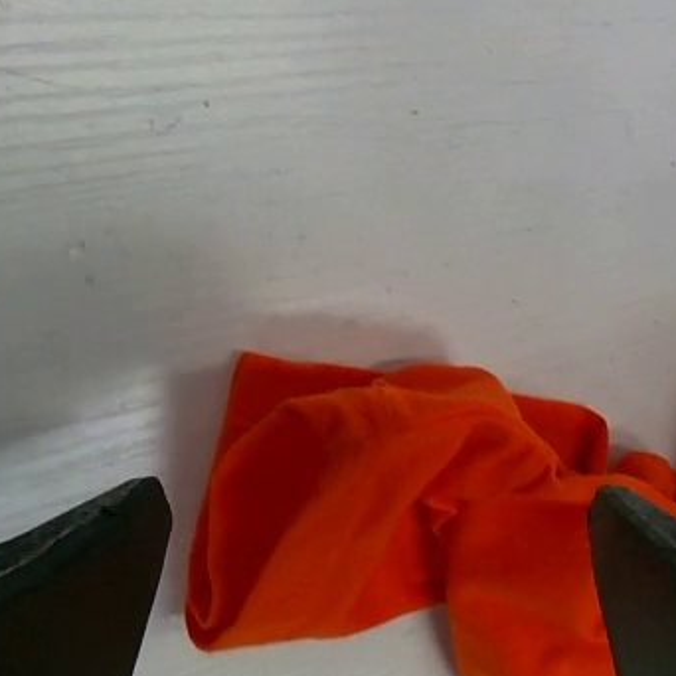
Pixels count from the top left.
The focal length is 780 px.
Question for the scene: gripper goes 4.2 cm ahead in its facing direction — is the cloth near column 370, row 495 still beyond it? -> nope
